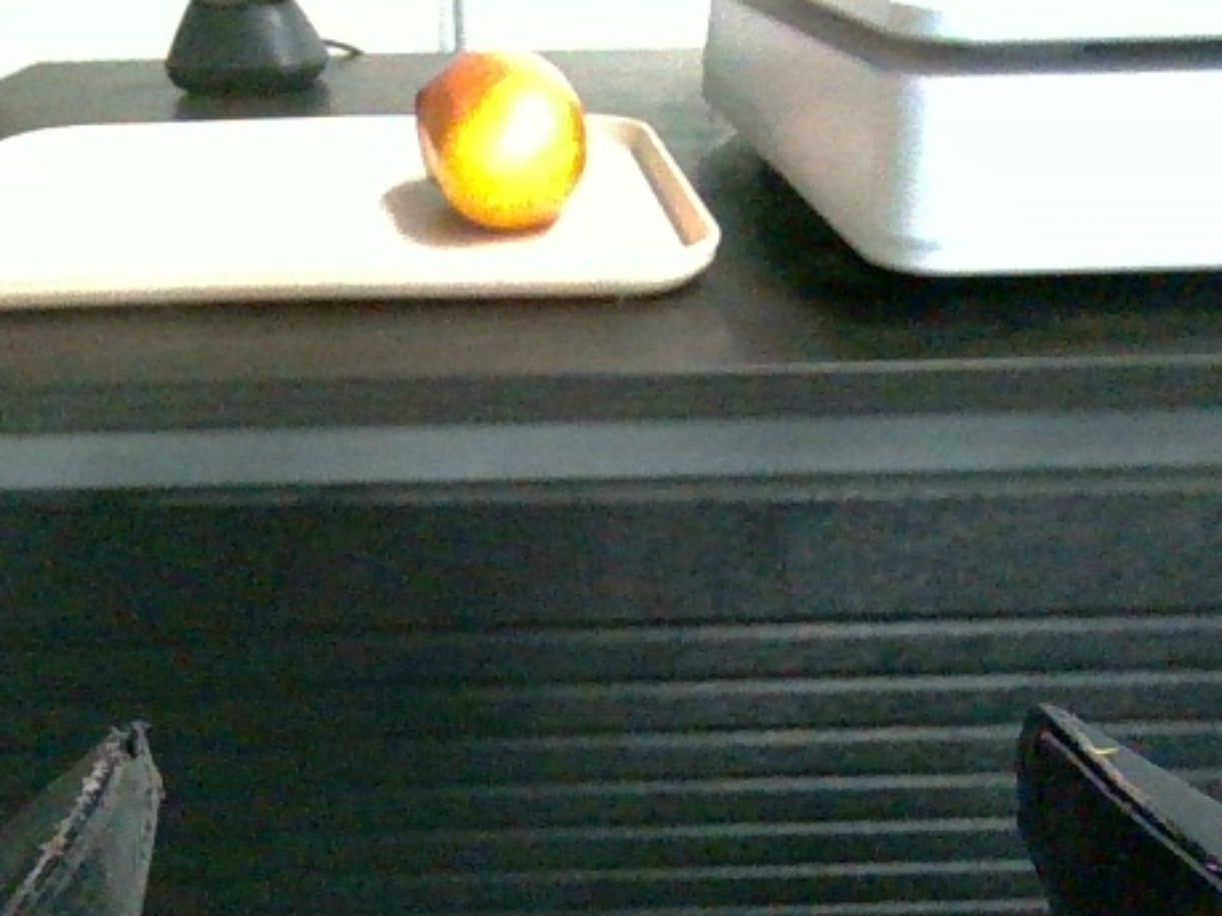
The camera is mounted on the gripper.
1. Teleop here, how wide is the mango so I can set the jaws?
6.0 centimeters
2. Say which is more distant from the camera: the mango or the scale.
the mango
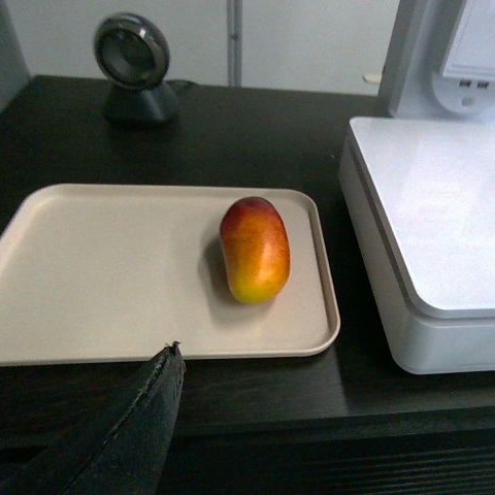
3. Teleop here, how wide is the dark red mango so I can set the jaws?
5.7 centimeters
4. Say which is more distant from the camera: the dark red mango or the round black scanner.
the round black scanner
